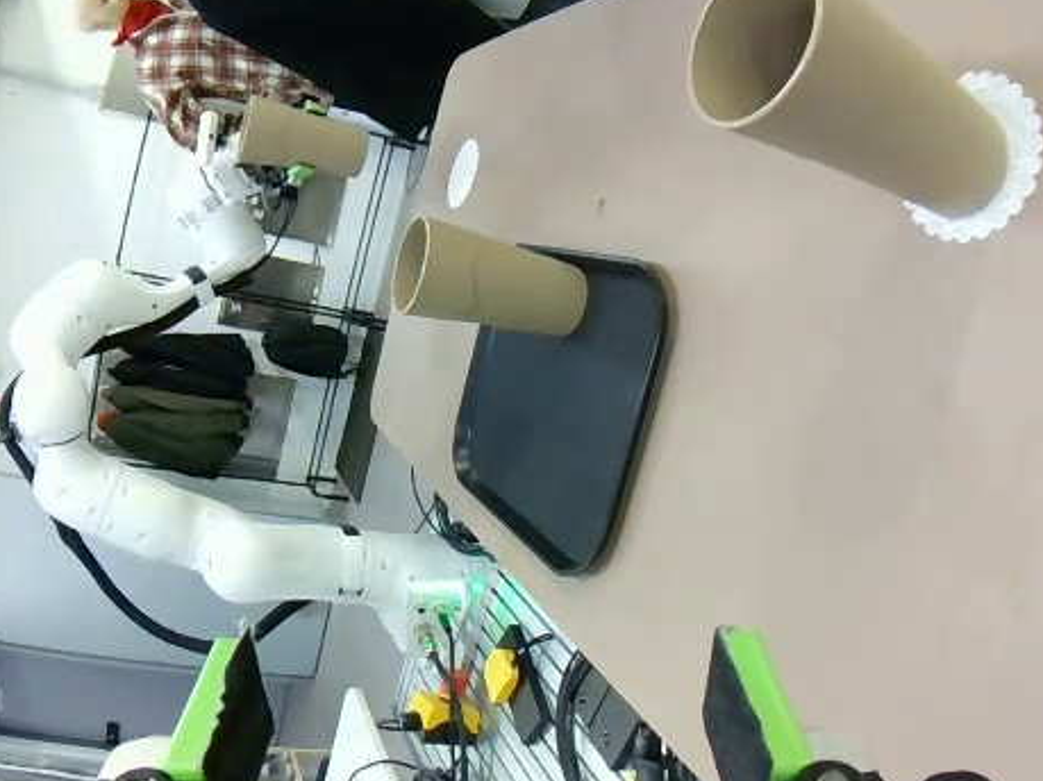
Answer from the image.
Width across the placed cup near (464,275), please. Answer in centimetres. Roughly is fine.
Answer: ~7cm.
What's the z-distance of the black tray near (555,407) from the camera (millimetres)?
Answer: ~745mm.
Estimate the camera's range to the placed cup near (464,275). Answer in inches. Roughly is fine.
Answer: ~26in.
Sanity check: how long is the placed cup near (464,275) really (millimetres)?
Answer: ~174mm.
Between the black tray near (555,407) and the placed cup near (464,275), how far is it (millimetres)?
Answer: ~158mm.
